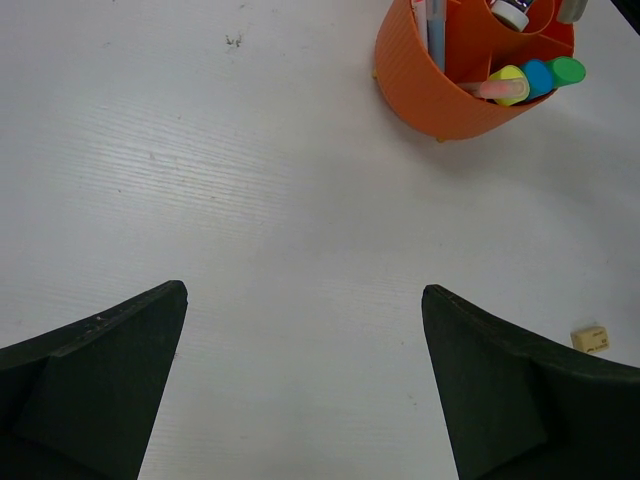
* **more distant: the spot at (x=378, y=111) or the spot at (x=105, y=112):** spot at (x=378, y=111)
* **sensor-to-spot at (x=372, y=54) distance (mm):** 376
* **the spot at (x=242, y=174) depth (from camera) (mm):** 332
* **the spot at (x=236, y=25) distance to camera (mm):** 347
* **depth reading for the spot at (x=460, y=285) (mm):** 368
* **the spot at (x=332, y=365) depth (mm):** 331
